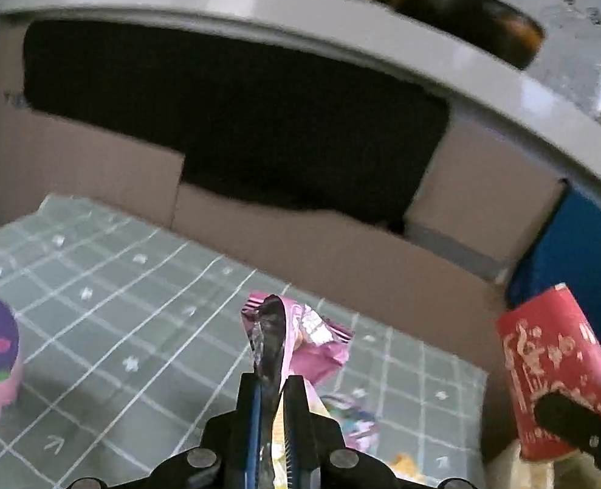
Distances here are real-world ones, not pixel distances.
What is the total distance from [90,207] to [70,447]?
383 mm

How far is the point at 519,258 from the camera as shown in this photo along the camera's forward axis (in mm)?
402

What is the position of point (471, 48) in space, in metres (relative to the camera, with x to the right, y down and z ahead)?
(0.180, -0.207, 0.322)

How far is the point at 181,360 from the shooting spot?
29.2cm

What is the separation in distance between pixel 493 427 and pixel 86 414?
1.816ft

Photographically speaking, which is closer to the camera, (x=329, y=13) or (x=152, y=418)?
(x=152, y=418)

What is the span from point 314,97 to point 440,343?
345mm

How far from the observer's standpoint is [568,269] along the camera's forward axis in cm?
38.1

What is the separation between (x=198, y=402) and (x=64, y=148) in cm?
47.8

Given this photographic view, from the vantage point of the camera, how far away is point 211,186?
46.5 cm

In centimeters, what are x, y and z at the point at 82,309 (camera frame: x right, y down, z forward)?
(-19.9, 5.6, 29.8)

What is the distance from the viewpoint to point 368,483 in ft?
0.197

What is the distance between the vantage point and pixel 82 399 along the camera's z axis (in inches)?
8.50

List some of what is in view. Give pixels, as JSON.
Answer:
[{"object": "crumpled snack wrapper", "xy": [268, 355]}]

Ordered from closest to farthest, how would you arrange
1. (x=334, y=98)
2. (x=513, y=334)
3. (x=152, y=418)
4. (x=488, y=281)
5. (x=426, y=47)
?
(x=513, y=334) < (x=152, y=418) < (x=426, y=47) < (x=334, y=98) < (x=488, y=281)

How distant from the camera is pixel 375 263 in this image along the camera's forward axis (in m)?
0.452

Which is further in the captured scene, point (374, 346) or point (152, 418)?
point (374, 346)

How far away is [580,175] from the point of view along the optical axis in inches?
14.25
